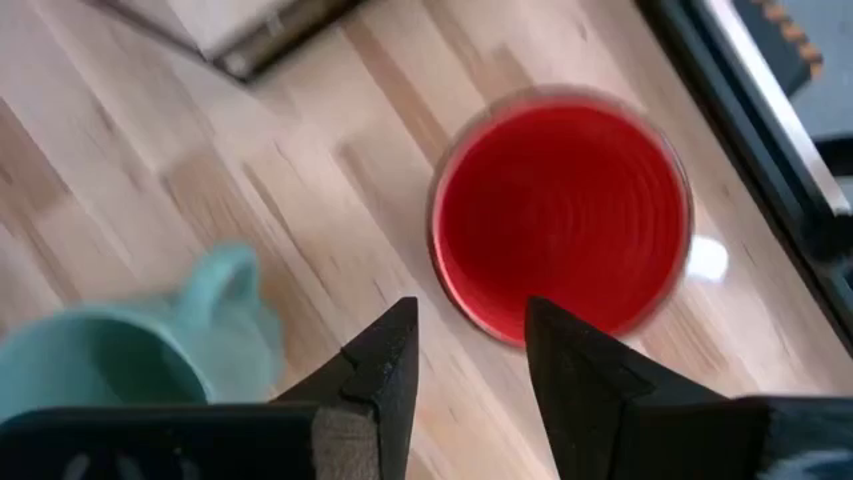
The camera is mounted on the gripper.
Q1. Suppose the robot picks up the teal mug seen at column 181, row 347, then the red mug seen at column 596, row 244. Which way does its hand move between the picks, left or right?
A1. right

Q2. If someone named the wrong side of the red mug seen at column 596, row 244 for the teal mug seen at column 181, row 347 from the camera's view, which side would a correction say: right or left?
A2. left

